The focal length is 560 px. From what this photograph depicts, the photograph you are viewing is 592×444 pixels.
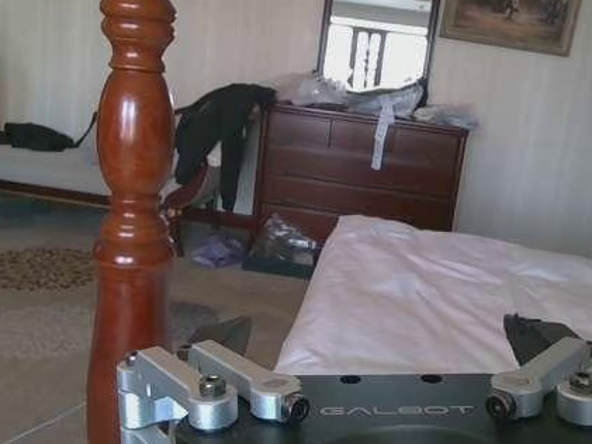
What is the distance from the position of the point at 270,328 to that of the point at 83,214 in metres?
1.85

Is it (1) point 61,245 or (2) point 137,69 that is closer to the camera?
(2) point 137,69

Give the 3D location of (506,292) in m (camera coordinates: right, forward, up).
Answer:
(0.482, 1.231, -0.163)

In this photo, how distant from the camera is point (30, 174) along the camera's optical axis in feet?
10.44

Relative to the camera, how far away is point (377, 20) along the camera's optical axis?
3369mm

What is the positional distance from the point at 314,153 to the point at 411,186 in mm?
587

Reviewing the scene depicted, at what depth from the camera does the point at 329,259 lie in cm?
136.2

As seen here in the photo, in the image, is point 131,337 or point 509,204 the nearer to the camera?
point 131,337

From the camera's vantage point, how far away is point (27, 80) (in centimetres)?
385.9

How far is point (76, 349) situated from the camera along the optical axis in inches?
80.92

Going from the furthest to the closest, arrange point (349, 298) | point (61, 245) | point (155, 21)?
point (61, 245)
point (349, 298)
point (155, 21)

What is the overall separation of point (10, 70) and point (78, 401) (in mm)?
2912

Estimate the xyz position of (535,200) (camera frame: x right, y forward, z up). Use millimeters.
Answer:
(1579, 3521, 142)

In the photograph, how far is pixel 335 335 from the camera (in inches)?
36.93

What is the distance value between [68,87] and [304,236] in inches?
76.45

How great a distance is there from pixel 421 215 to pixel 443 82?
923mm

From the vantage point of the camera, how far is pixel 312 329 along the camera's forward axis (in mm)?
970

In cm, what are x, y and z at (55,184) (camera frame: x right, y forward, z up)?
(-131.0, 316.3, 20.8)

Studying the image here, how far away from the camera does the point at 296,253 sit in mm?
3165

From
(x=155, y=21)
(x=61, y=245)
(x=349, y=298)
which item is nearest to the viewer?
(x=155, y=21)

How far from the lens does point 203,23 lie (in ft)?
11.78

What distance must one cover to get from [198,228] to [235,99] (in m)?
1.02

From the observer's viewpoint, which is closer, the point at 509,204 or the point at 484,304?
the point at 484,304
